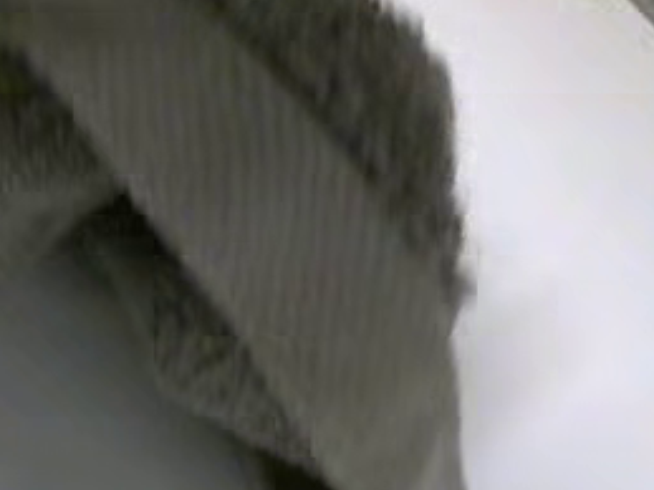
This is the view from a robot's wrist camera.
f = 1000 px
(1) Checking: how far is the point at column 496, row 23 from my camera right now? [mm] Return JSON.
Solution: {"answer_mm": 468}
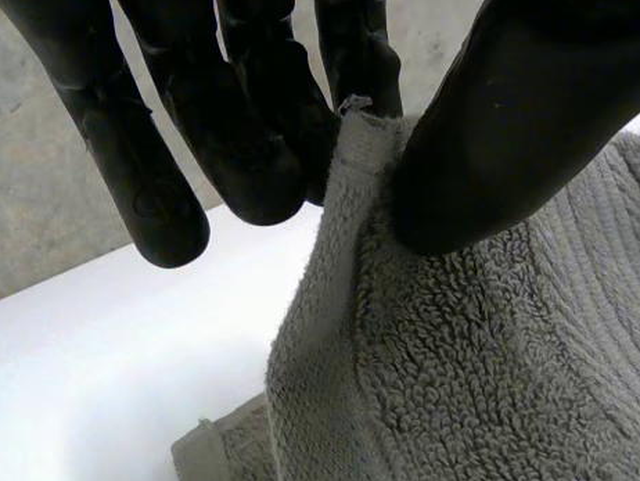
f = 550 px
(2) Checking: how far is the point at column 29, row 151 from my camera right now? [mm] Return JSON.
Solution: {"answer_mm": 489}
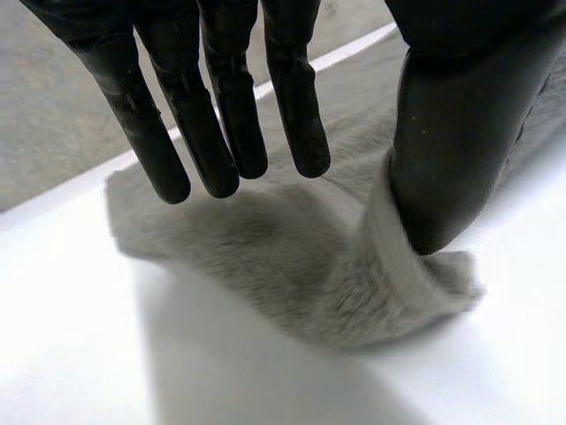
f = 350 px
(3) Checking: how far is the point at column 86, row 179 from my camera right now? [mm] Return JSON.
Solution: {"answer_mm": 515}
